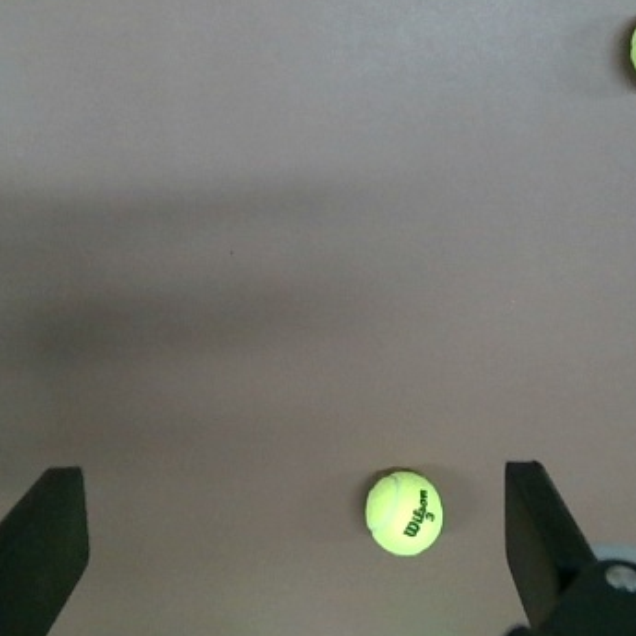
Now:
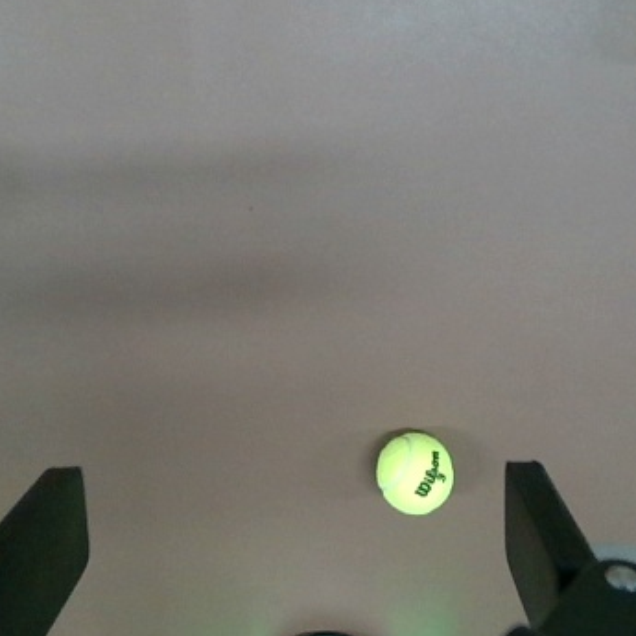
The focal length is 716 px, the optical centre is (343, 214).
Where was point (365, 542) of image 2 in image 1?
[359, 586]
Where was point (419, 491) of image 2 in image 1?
[408, 531]
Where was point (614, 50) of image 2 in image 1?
[581, 85]
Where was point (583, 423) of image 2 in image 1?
[572, 456]
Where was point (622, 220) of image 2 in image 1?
[598, 251]
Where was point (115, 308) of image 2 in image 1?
[100, 356]
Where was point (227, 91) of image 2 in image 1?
[204, 139]
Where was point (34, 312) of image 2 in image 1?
[20, 363]
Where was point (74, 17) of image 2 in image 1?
[53, 73]
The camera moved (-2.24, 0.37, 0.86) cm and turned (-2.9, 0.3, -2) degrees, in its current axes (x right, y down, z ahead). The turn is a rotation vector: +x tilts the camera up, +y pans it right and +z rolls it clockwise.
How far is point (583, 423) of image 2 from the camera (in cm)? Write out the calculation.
Same point in image 1: (572, 456)
Lens distortion: small
With the camera's turn undone = (572, 456) rotated by (2.9, -0.3, 2) degrees = (556, 424)
Shift in x = 556 - 583 = -27 px
Pixels from centre = 556 - 343 = 213 px
Depth = (focal length * move right - pixels from centre * move ahead) / shift = (716 * (-2.24) - 213 * 0.86) / (-27) = (-1603.84 - 183.18) / (-27) = -1787.02 / (-27) = 66.2 cm
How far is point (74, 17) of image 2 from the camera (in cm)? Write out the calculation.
Same point in image 1: (53, 73)
Lens distortion: small
With the camera's turn undone = (53, 73) rotated by (2.9, -0.3, 2) degrees = (51, 24)
Shift in x = 51 - 74 = -23 px
Pixels from centre = 51 - 343 = -292 px
Depth = (focal length * move right - pixels from centre * move ahead) / shift = (716 * (-2.24) - (-292) * 0.86) / (-23) = (-1603.84 - (-251.12)) / (-23) = -1352.72 / (-23) = 58.8 cm
